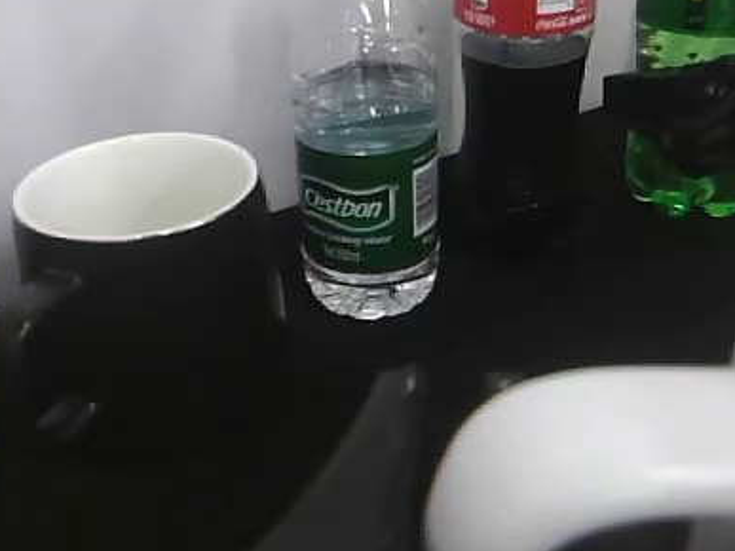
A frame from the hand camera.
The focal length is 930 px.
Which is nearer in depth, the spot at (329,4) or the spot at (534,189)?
spot at (329,4)
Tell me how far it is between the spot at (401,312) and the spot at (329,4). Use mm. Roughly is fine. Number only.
113
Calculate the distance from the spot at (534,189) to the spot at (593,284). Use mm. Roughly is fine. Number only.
43
